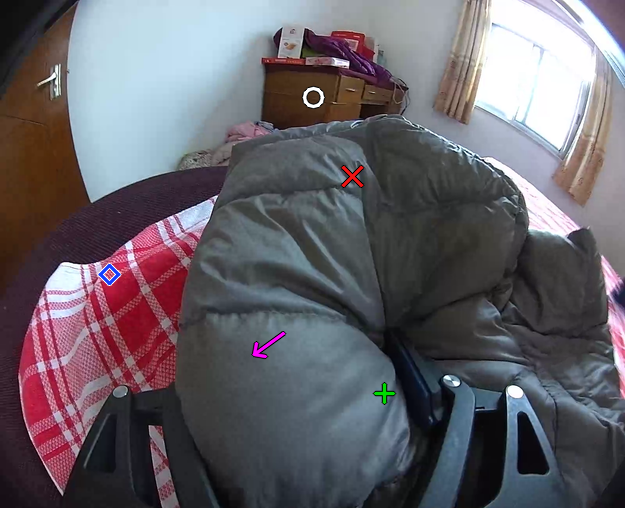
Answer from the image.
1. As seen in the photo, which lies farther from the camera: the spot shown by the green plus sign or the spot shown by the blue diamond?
The spot shown by the blue diamond.
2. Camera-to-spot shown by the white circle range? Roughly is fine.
Approximately 110 cm.
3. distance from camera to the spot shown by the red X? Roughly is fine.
Approximately 11 cm.
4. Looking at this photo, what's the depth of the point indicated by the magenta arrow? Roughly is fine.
Approximately 6 cm.
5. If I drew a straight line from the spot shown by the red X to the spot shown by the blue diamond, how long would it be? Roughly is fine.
Approximately 19 cm.
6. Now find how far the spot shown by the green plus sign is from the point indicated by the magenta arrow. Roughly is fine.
Approximately 4 cm.
